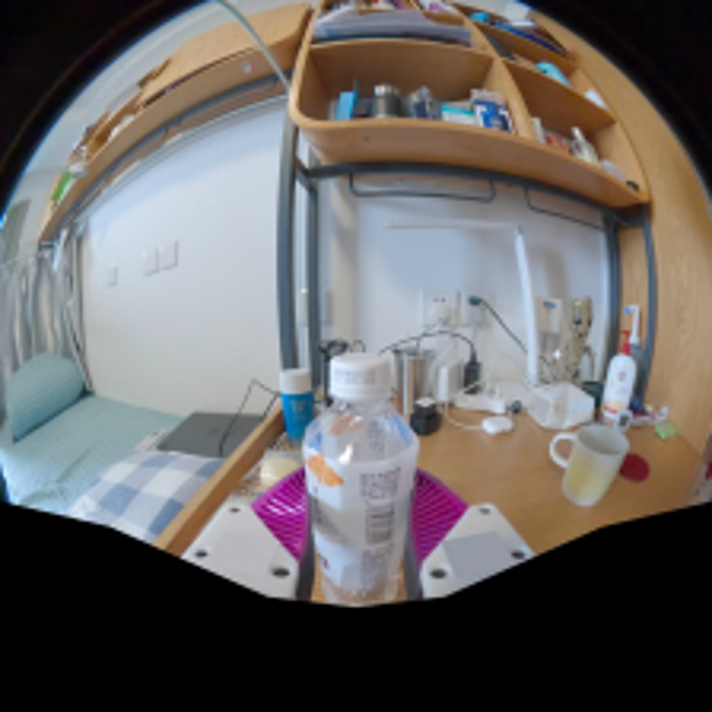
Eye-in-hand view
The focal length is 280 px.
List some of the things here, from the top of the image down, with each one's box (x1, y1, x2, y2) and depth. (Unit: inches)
- stainless steel cup: [394, 350, 435, 416], 20.0 in
- white charger: [435, 359, 464, 404], 20.1 in
- blue bottle with white cap: [280, 369, 315, 442], 15.6 in
- clear plastic box: [528, 381, 594, 429], 15.8 in
- black laptop: [156, 413, 264, 458], 25.2 in

